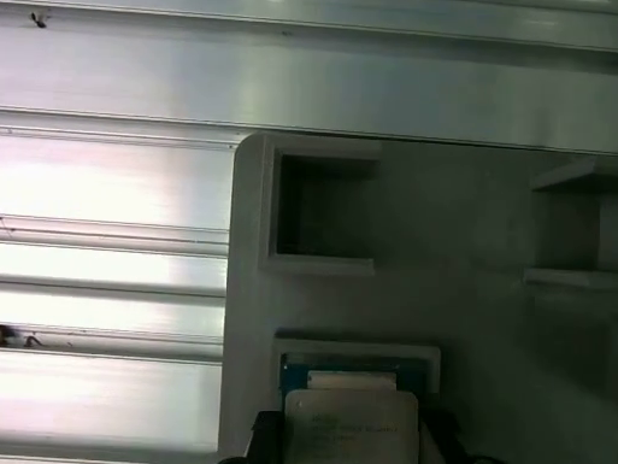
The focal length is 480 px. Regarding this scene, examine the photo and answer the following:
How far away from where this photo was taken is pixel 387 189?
0.170 meters

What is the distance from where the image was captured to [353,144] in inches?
5.34

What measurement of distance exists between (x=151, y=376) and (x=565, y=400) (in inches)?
5.97

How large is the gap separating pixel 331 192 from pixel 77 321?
4.13 inches

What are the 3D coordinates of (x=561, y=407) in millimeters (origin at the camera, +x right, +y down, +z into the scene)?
(92, 64, 168)

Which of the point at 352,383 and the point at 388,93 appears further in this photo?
the point at 388,93

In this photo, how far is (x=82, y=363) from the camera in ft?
0.576

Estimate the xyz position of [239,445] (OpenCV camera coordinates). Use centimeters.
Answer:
(-2.5, 7.5, 16.7)

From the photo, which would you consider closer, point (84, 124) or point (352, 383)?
point (352, 383)

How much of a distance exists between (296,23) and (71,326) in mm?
139

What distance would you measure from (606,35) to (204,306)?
0.594 feet

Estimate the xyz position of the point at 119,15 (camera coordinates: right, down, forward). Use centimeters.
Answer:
(-7.0, -8.0, 17.9)

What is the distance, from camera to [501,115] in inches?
6.89

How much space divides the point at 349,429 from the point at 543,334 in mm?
79

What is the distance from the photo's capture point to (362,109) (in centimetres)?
17.6

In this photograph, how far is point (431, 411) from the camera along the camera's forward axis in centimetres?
14.5

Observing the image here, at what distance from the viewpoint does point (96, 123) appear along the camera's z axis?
17.8cm

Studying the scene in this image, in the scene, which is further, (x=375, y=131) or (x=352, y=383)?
(x=375, y=131)

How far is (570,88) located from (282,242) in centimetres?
12.3

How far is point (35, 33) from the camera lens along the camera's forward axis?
0.583ft

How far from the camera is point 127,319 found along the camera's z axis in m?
0.176
